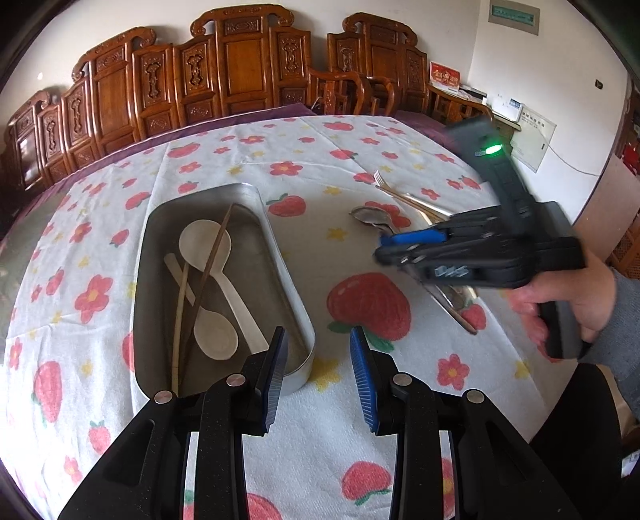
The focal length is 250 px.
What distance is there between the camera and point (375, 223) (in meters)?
0.272

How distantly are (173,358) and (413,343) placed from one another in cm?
20.0

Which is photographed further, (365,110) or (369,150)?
(365,110)

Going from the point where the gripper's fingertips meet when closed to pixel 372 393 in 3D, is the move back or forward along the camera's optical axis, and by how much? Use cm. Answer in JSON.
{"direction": "back", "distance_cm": 5.4}

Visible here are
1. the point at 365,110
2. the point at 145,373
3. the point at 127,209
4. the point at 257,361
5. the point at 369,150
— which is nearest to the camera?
the point at 257,361

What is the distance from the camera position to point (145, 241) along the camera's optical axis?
18.3 centimetres

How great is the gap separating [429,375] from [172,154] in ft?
1.946

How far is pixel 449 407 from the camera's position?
0.066 m

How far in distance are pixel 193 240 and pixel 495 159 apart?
10.10 inches

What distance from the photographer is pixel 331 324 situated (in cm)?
20.6

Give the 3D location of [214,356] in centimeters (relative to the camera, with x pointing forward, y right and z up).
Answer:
(15.8, -7.6, -6.0)

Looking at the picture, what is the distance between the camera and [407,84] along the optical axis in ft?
3.712

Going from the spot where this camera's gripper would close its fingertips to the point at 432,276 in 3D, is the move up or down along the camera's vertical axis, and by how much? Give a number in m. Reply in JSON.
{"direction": "up", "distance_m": 0.032}

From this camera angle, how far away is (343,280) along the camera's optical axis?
23.7 centimetres

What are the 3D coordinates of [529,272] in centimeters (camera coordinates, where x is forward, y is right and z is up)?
(10.5, 12.2, 0.0)

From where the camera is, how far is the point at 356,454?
0.453ft

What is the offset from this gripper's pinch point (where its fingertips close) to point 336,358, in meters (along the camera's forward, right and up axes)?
(0.056, 0.013, -0.033)

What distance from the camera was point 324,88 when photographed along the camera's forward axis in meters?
0.880

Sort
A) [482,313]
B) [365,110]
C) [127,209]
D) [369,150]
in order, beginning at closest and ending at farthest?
1. [482,313]
2. [127,209]
3. [369,150]
4. [365,110]

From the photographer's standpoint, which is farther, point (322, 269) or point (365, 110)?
point (365, 110)

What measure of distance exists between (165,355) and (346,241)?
21.3 centimetres

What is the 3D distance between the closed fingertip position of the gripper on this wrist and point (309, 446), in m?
0.088

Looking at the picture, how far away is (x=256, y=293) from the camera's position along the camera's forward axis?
8.66 inches

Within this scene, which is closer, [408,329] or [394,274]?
[408,329]

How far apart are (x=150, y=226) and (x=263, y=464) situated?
0.763 ft

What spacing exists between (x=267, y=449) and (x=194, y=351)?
0.098 meters

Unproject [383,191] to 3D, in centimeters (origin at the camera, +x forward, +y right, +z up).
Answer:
(34.7, 9.5, 12.1)
